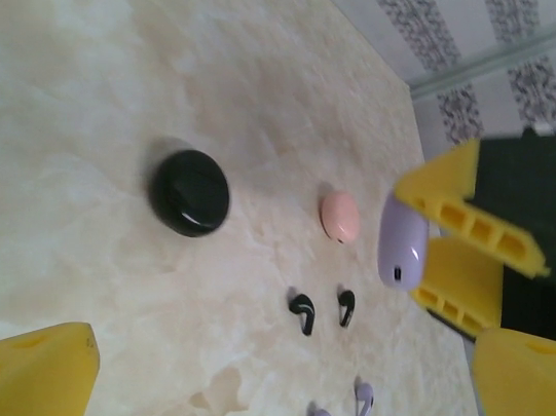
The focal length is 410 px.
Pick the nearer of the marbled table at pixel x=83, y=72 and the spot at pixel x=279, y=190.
the marbled table at pixel x=83, y=72
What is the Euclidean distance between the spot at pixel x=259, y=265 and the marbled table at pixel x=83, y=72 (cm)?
15.7 cm
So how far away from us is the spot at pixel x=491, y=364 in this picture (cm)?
8.1 cm
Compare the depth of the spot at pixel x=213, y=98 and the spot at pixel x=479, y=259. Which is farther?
the spot at pixel x=213, y=98
